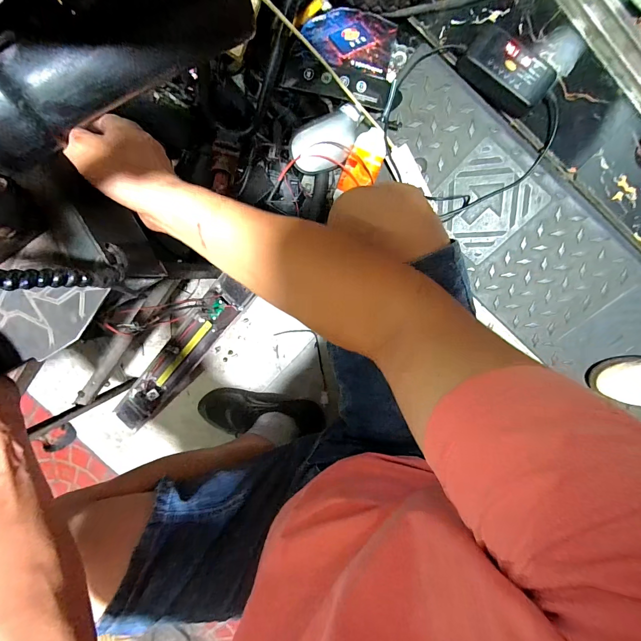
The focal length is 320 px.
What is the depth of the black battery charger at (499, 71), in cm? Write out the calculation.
Edge pixels: (470, 43), (541, 101)
Real size ~ 16.3 cm
Size in pixels = sqrt((541 - 470)**2 + (101 - 43)**2) = 92 px
Depth = focal length * real size / size in pixels = 320 * 16.3 / 92 = 56.7 cm
